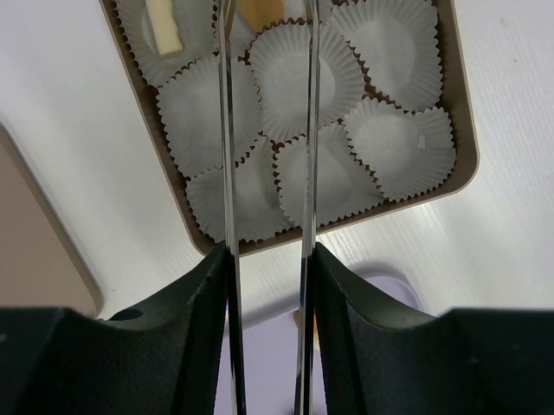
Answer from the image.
Q: Is point (112,135) less than 600 mm from the camera?
[A] Yes
[B] No
A: [A]
Q: I'm trying to tell which is farther from the camera, point (193,331) or point (447,381).
[A] point (447,381)
[B] point (193,331)
A: [B]
Q: Depth to point (264,371), please.
[A] 296 mm
[B] 77 mm
[C] 150 mm
[D] 39 mm
A: [A]
